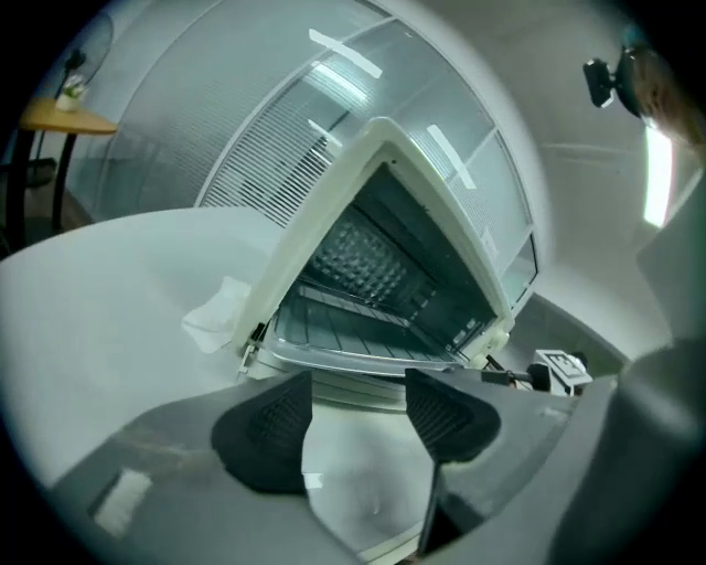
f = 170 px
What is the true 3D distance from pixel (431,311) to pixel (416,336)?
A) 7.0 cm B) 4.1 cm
A
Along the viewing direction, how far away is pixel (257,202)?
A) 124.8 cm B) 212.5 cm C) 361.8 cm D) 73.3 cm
D
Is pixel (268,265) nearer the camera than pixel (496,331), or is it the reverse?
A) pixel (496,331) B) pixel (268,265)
B
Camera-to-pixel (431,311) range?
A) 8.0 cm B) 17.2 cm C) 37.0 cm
C
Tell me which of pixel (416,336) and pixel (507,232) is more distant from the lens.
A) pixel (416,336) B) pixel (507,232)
B
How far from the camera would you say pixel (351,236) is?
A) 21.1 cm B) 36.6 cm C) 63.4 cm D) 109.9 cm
B
